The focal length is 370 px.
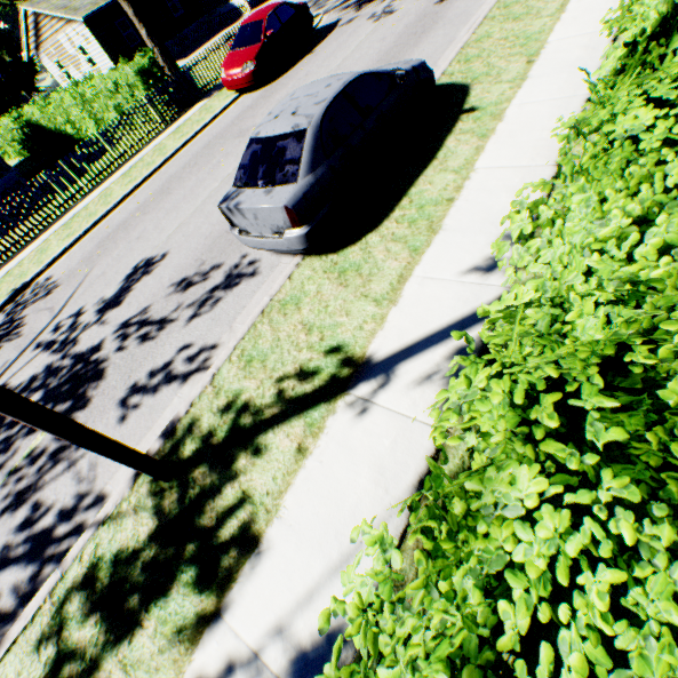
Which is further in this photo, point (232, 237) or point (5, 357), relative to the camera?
point (5, 357)

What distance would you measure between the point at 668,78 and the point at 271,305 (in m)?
4.49

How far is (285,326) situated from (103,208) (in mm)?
10191

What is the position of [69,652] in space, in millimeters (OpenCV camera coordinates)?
(-2507, 2908, 3437)

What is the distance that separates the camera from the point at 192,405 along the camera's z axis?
15.6ft

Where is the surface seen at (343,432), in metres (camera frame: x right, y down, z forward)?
(0.05, 0.95, 3.71)

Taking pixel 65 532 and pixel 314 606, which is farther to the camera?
pixel 65 532

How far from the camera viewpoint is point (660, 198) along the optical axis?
175cm

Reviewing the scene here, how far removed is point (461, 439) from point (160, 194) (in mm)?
11754

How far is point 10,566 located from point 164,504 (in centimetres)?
232

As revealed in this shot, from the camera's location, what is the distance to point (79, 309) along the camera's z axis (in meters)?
8.00

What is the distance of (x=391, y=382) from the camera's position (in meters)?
3.84

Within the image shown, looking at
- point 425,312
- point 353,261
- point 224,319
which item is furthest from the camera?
point 224,319

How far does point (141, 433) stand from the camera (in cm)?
497

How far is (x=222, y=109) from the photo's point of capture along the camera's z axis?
529 inches

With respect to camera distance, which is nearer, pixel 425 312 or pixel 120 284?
pixel 425 312

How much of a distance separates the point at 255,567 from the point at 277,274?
411cm

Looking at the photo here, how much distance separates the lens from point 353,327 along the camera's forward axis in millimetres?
4491

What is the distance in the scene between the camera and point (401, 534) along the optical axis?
2.98 m

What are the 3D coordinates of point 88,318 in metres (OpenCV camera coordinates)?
(-5.19, -0.43, 7.57)

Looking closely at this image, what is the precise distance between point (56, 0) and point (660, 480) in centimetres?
4037

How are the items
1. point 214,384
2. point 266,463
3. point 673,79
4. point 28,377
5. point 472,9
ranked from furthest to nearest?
point 472,9, point 28,377, point 214,384, point 266,463, point 673,79

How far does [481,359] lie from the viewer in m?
1.45
